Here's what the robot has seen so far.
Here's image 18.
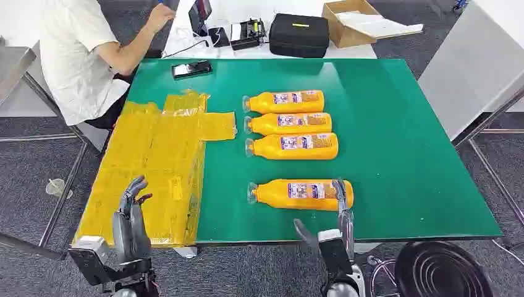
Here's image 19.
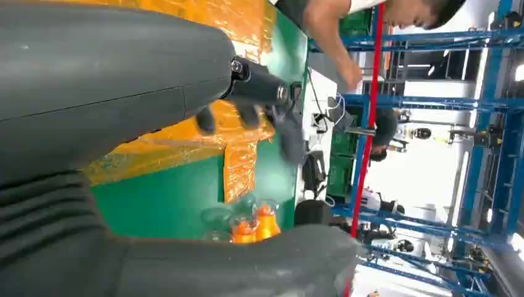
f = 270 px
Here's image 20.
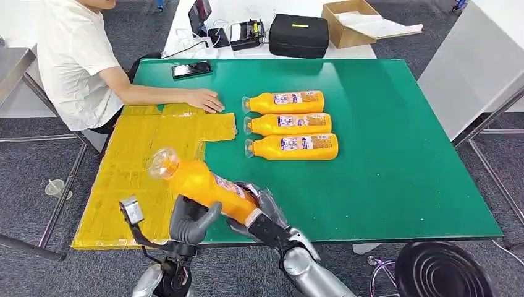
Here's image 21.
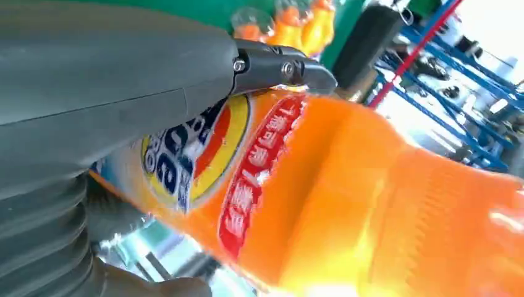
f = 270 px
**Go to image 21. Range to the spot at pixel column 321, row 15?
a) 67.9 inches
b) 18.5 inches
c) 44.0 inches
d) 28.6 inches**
b

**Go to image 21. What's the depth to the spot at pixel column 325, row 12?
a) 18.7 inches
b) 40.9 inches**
a

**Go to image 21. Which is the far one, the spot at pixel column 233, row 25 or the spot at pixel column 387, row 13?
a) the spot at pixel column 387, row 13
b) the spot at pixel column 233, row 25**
a

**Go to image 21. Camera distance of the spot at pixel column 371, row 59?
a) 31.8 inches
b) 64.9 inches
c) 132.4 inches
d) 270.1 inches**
a

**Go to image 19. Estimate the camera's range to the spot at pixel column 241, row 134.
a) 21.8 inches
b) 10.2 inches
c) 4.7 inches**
a

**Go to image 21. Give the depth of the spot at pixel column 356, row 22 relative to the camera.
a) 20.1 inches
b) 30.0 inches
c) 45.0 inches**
b

